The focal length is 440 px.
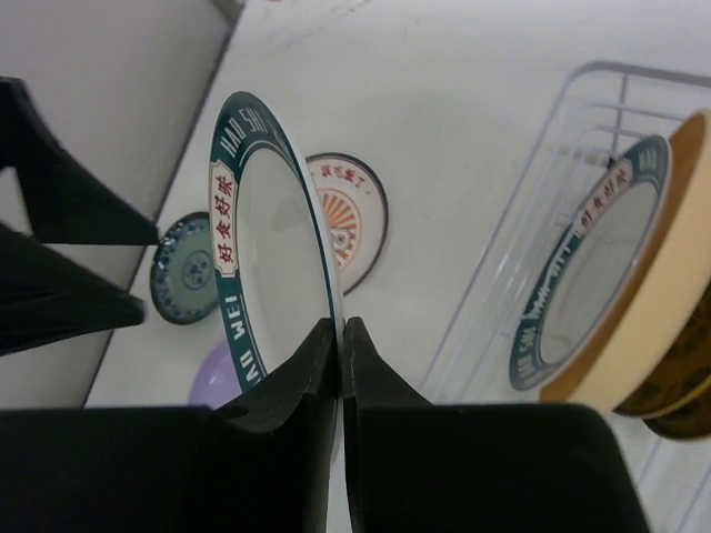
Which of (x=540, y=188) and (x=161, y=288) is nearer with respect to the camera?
(x=540, y=188)

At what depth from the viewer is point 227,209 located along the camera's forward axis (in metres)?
0.259

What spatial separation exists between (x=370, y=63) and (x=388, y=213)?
0.650ft

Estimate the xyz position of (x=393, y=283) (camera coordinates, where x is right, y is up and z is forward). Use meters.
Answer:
(0.037, -0.014, 0.446)

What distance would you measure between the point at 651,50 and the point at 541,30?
0.102 m

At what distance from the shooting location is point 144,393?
56.9 centimetres

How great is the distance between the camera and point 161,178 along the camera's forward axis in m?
0.718

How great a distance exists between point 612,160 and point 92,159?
64.6cm

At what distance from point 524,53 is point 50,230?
44.1cm

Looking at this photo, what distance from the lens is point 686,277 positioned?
16.9cm

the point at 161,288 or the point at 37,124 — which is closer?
the point at 37,124

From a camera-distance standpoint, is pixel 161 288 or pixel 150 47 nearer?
pixel 161 288

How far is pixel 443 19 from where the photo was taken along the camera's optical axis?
48.8 centimetres

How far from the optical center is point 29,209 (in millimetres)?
268

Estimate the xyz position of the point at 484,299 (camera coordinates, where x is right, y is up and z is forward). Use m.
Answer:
(0.117, -0.027, 0.402)

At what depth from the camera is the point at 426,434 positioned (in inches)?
1.26

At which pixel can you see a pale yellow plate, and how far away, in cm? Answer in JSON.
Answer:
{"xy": [656, 322], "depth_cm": 17.2}

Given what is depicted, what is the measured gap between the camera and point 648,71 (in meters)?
0.381
